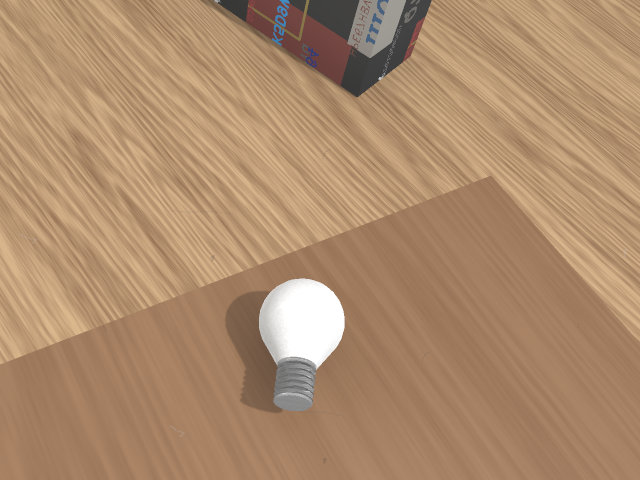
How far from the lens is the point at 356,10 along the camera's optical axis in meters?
0.322

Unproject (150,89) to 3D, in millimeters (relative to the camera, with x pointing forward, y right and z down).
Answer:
(328, -82, -73)

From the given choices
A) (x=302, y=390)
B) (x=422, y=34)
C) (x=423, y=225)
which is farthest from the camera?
(x=422, y=34)

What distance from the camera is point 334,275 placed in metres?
0.284

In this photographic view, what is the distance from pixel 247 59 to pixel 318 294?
167 mm

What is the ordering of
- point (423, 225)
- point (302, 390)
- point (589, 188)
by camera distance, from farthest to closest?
point (589, 188), point (423, 225), point (302, 390)

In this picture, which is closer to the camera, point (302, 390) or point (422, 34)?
point (302, 390)

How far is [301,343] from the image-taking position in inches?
9.16

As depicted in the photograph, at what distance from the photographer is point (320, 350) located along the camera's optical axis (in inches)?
9.28

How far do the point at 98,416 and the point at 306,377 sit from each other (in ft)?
0.236

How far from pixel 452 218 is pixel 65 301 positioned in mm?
173

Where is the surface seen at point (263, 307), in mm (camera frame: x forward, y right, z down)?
(244, -20, 24)

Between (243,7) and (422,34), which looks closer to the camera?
(243,7)

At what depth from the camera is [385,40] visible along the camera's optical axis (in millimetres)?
336

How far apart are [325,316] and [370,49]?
15.4cm

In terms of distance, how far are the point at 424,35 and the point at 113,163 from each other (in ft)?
0.672

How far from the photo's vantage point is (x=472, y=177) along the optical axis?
0.337 m

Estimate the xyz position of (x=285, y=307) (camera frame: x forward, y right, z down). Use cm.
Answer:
(23.6, -1.2, 2.4)

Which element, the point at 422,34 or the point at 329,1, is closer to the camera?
the point at 329,1

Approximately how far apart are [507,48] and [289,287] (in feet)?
0.816

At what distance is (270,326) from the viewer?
0.237 m

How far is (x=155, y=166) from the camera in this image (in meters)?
0.300

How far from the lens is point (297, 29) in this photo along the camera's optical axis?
35.3 centimetres
